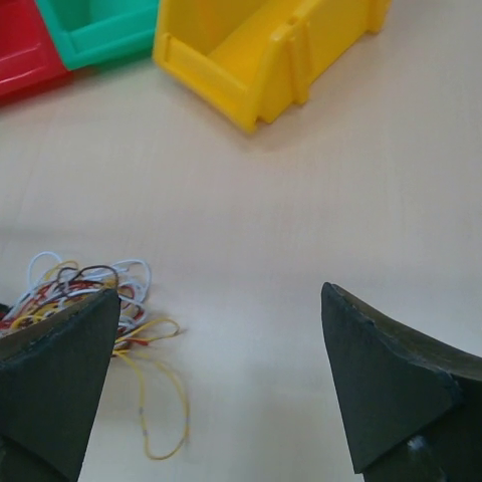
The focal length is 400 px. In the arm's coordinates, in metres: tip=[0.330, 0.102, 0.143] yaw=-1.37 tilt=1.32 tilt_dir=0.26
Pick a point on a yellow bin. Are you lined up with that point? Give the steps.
Yellow bin: pixel (252, 55)
Spot straight below the gripper: (272, 350)
Offset right in the picture ≈ 0.000 m
Offset up in the picture ≈ 0.250 m
Picture right, in the arm's axes = (cos(yaw), sin(yaw)) = (cos(-1.37), sin(-1.37)) = (0.199, -0.980)
Picture up, in the arm's axes = (-sin(yaw), cos(yaw)) = (0.980, 0.199)
Move = offset right * picture right + offset up * picture up = 0.000 * (0.199, -0.980) + 0.250 * (0.980, 0.199) = (0.245, 0.050) m
Goal = tip + move = (0.330, 0.102) + (0.245, 0.050) = (0.575, 0.152) m
Length of the move = sqrt(0.245^2 + 0.050^2) = 0.250 m
Lined up (within 0.02 m)? 0.250 >= 0.02, so no
